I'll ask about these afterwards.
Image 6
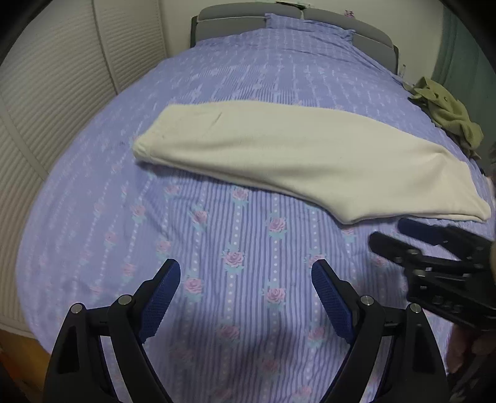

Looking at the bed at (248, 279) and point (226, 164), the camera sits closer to the bed at (248, 279).
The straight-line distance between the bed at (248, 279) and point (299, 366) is 124 mm.
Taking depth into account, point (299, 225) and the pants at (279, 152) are 115 mm apart.
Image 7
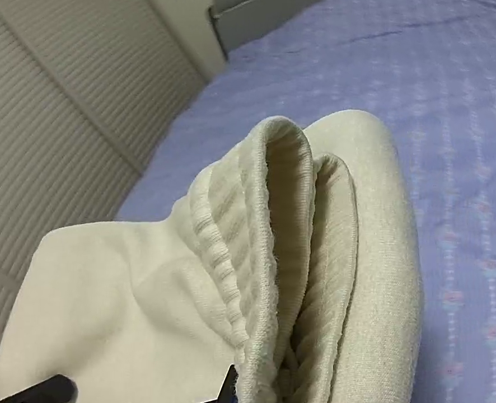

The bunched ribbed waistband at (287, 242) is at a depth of 107 mm.
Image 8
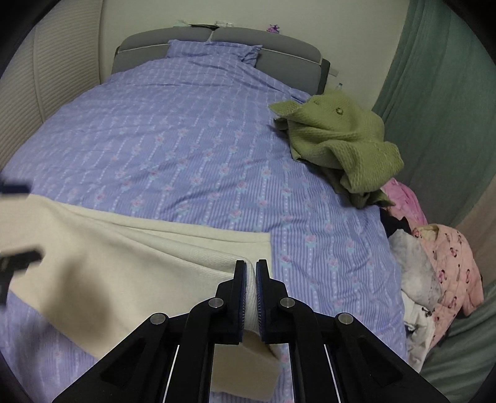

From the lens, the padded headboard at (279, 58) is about 1037 mm away.
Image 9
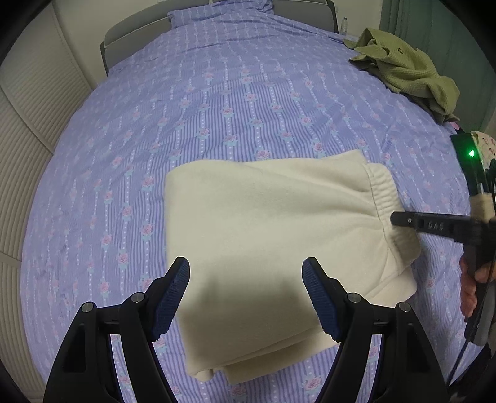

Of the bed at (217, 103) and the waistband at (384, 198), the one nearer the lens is the waistband.
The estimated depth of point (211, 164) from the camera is 224 mm.
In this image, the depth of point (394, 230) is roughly 185 mm.
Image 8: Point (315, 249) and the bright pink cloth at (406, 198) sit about 1029 mm from each other.
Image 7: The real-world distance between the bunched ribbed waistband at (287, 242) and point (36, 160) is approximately 1626 mm.
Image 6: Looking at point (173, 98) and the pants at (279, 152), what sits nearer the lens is the pants at (279, 152).
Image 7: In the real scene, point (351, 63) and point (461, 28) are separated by 374 mm, point to point.
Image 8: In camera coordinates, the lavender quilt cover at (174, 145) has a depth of 453 mm.
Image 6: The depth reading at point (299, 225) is 232 mm.
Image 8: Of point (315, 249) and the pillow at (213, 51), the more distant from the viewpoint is the pillow at (213, 51).
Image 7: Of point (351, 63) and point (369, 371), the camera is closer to point (369, 371).
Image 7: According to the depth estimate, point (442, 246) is 391 mm from the camera.
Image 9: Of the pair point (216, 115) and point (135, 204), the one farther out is point (216, 115).
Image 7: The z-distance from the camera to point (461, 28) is 810 mm.
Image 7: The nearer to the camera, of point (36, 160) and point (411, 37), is point (411, 37).
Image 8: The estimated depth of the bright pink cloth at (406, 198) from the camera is 911 mm.
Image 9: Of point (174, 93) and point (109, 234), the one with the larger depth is point (174, 93).
